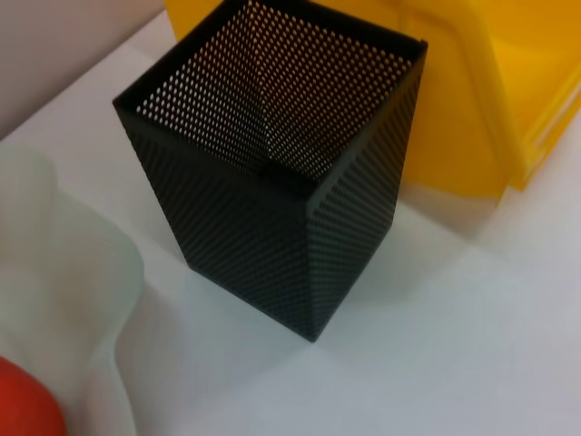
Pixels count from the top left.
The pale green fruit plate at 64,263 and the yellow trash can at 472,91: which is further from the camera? The pale green fruit plate
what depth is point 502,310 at 24.2 cm
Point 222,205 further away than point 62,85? No
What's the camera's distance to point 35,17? 29.6 cm
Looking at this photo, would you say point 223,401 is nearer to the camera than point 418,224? Yes
